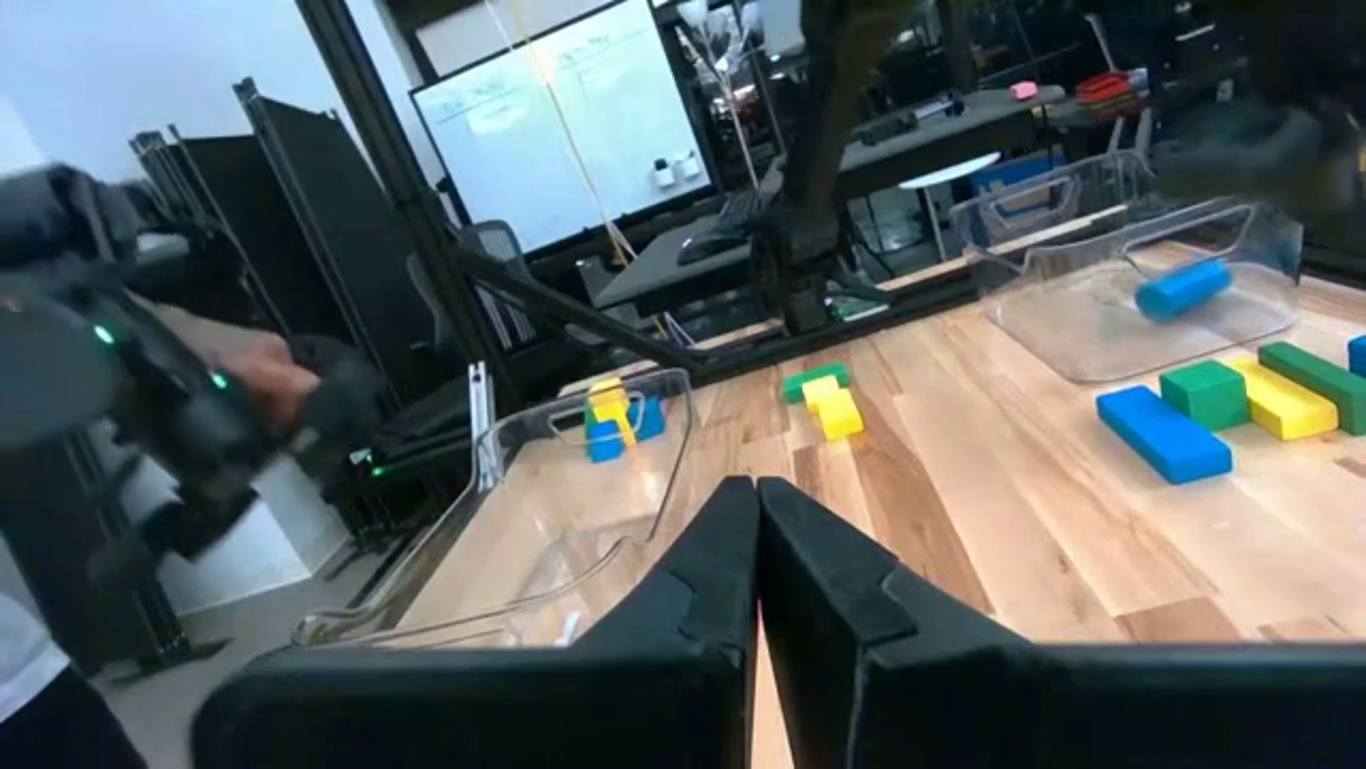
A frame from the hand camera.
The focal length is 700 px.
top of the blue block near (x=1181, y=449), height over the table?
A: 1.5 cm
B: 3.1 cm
A
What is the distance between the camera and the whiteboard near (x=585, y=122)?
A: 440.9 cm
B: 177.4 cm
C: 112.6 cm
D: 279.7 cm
D
